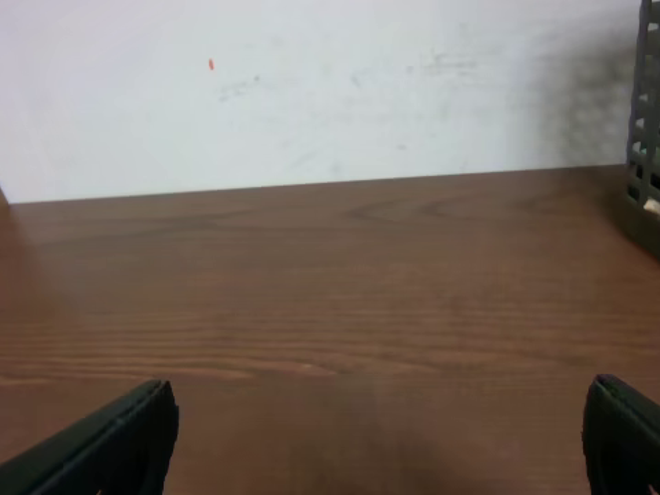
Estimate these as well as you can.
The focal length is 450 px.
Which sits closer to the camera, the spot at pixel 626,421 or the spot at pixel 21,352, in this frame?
The spot at pixel 626,421 is the nearer one.

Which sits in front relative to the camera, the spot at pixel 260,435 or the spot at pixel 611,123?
The closer one is the spot at pixel 260,435.

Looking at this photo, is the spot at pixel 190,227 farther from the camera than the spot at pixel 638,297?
Yes.

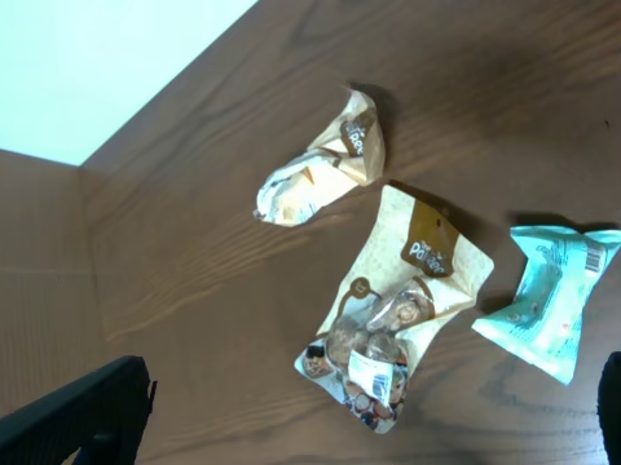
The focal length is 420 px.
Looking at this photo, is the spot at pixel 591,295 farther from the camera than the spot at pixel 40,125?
No.

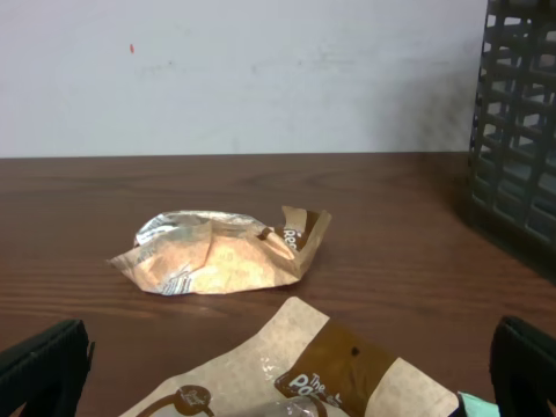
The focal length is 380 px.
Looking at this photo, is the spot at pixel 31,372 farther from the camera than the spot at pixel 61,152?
No.

